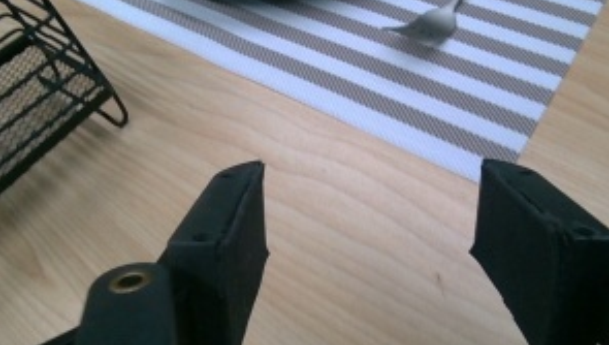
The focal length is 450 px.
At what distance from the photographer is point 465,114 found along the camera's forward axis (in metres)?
0.230

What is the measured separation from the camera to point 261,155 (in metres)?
0.238

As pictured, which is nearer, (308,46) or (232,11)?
(308,46)

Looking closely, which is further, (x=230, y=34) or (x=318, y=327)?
(x=230, y=34)

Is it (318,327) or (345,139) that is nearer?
(318,327)

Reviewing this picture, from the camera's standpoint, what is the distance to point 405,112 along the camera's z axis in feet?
0.776

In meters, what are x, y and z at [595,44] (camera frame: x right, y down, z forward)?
(0.165, -0.072, 0.240)

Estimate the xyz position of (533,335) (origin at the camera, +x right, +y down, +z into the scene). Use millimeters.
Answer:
(40, 29, 77)

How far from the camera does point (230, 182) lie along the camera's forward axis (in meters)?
0.093

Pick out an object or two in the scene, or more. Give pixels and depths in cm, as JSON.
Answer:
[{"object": "fork", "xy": [449, 9], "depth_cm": 26.8}]

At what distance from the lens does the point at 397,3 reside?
0.924 feet

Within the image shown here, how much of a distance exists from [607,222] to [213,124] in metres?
0.202

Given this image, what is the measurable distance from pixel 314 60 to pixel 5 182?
0.169 metres

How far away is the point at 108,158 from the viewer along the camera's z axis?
10.00 inches

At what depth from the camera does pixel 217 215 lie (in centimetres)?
8.0

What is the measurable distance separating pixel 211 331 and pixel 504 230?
0.188ft

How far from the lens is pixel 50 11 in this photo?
208 mm

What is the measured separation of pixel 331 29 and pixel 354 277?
0.158 metres
